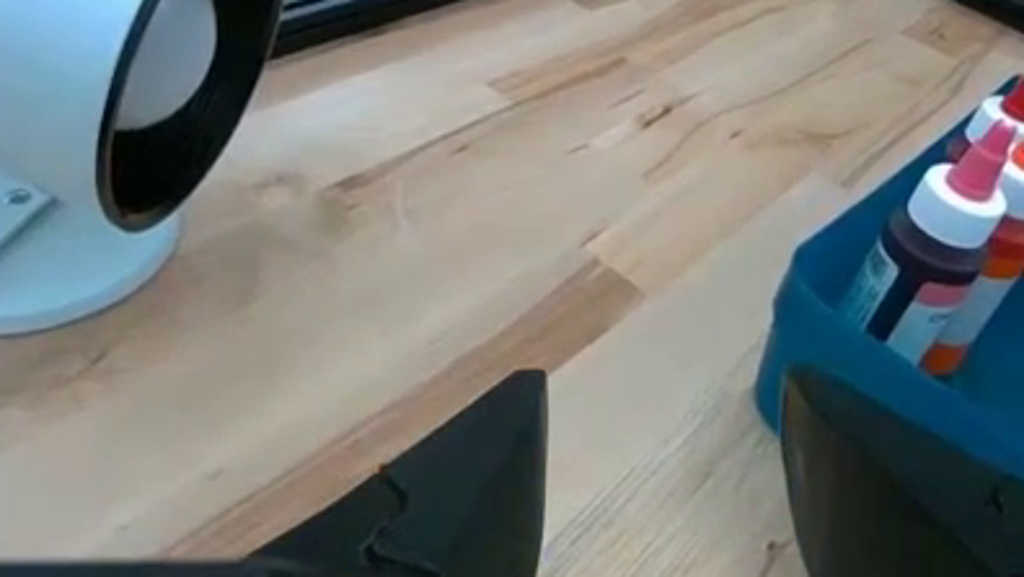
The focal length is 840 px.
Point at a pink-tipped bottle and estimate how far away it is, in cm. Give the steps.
Pixel: (927, 260)
Edge pixels: (903, 207), (985, 257)
Apparent size = sqrt((985 - 903)^2 + (257 - 207)^2) = 96 px
Physical size: about 3.0 cm
Depth = focal length * physical size / apparent size = 840 * 3.0 / 96 = 26.2 cm
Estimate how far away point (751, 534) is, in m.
0.27
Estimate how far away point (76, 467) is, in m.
0.25
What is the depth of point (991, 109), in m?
0.32
